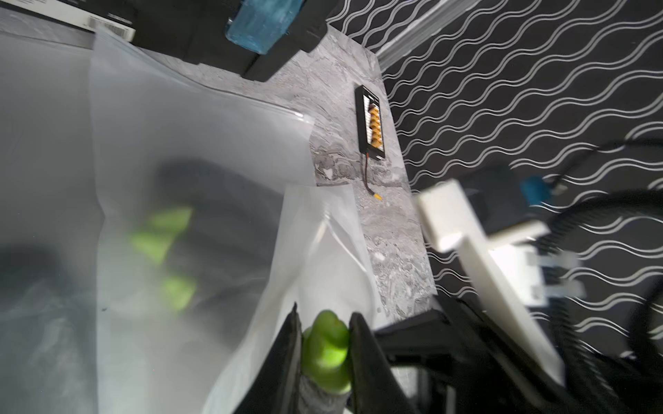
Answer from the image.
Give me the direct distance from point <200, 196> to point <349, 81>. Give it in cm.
Around 38.1 centimetres.

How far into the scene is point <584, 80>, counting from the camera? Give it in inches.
Around 16.0 inches.

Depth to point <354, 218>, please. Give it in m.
Around 0.386 metres.

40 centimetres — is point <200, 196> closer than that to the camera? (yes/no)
Yes.

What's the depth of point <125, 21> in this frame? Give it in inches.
Around 7.7 inches.

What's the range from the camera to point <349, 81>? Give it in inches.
Around 19.1 inches.

